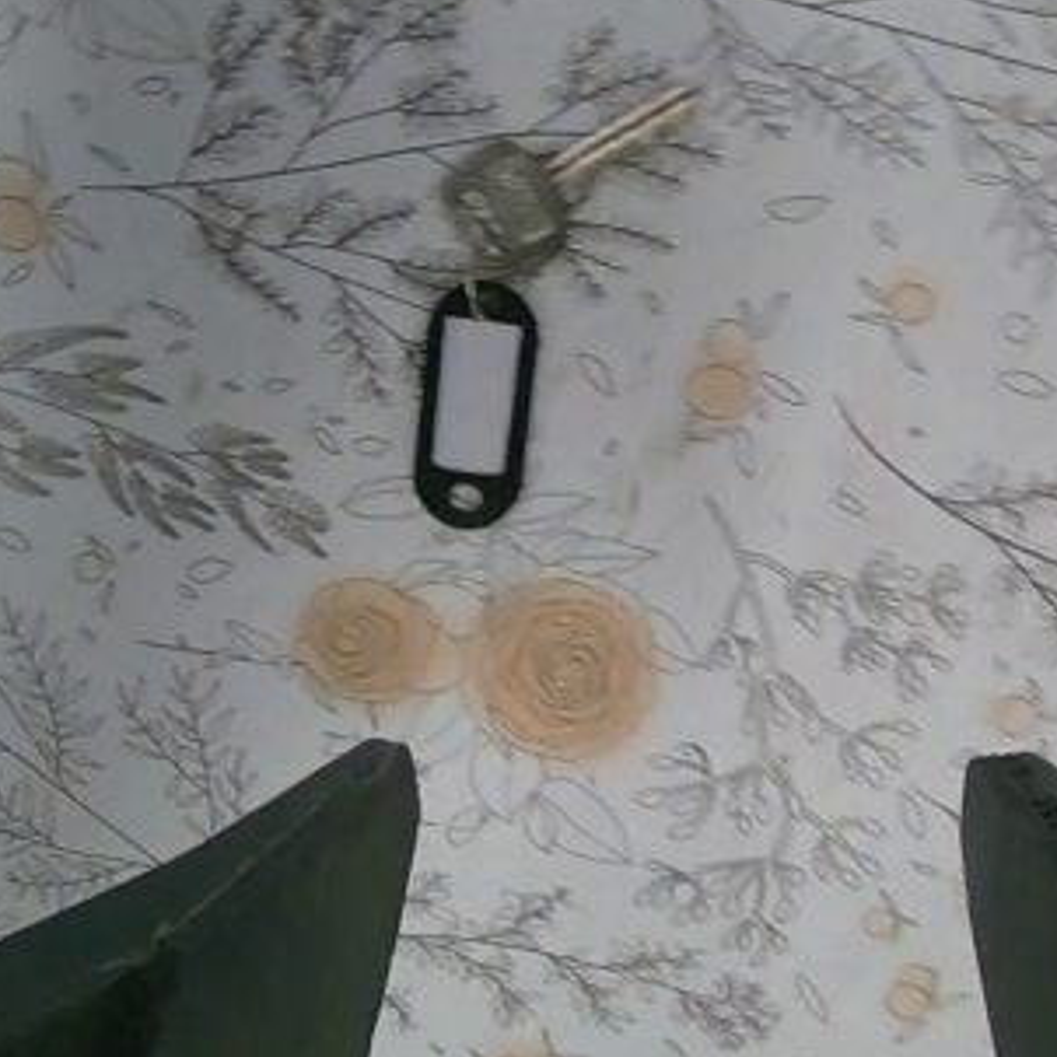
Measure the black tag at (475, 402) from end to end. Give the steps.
True span ≈ 4.9 cm
Edge pixels: (461, 527), (489, 280)
Apparent span = √((489 - 461)² + (527 - 280)²) = 249 px
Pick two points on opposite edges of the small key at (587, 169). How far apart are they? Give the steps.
True span ≈ 4.8 cm
Edge pixels: (459, 234), (684, 121)
Apparent span = √((684 - 459)² + (234 - 121)²) = 252 px
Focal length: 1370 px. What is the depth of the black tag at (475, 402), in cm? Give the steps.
Depth = focal length × true span / apparent span = 1370 × 4.9 / 249 = 27.0 cm
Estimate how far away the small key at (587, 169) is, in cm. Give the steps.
Depth = focal length × true span / apparent span = 1370 × 4.8 / 252 = 26.1 cm
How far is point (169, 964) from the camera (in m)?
0.085
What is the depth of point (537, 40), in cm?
25.5
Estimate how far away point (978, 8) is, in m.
0.258
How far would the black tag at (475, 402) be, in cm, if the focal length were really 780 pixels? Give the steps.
Depth = focal length × true span / apparent span = 780 × 4.9 / 249 = 15.3 cm
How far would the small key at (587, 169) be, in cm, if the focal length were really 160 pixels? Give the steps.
Depth = focal length × true span / apparent span = 160 × 4.8 / 252 = 3.0 cm
